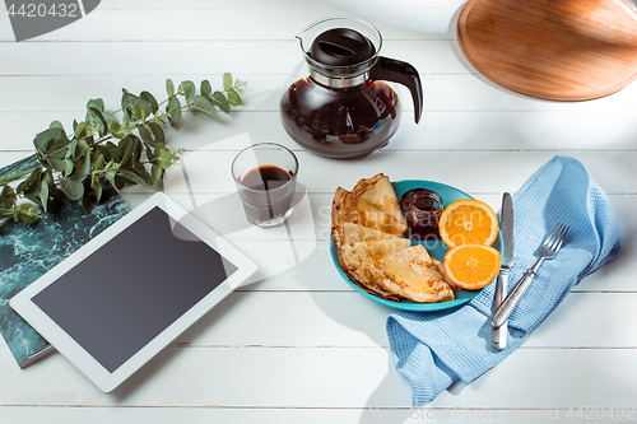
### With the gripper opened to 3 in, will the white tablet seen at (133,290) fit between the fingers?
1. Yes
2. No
2.

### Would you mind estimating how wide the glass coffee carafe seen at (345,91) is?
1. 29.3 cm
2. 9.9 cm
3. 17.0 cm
3.

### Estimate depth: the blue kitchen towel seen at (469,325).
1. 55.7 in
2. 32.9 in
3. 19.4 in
2.

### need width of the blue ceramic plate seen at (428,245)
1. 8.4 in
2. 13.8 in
1.

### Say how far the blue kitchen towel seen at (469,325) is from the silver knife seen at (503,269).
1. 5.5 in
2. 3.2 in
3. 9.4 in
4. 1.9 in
2.

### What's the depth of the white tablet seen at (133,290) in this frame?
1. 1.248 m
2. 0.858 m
2.

